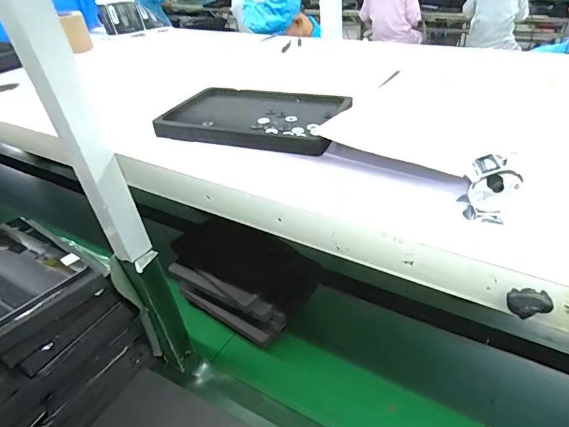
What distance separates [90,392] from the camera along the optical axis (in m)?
0.694

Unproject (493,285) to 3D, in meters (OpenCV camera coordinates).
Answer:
(0.171, 0.059, 0.304)

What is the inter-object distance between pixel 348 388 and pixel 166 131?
573 mm

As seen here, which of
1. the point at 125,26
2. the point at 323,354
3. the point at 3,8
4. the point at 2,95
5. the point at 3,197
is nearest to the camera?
the point at 3,8

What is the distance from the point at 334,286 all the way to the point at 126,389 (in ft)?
1.473

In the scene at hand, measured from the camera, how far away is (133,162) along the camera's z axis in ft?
1.777

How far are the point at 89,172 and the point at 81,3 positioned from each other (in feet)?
3.565

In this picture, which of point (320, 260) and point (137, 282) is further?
point (320, 260)

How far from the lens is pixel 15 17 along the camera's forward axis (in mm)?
407

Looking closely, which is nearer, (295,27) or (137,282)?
(137,282)

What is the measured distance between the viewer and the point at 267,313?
678 mm

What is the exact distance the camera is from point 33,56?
16.95 inches

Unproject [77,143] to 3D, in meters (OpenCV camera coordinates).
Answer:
(-0.247, -0.083, 0.485)

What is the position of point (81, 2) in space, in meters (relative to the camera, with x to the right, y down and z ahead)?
(-0.645, -0.674, 1.309)

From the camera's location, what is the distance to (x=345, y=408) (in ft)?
2.377

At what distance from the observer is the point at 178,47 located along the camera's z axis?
1226 mm

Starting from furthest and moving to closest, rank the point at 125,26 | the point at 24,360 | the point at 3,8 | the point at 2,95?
the point at 125,26 > the point at 2,95 > the point at 24,360 > the point at 3,8

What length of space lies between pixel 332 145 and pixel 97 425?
63.0cm

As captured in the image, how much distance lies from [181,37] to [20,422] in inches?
42.02

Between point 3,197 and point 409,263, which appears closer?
point 409,263

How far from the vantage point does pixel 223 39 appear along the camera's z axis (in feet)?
3.822

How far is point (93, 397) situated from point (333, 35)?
95.1cm

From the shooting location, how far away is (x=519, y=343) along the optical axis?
0.764 metres
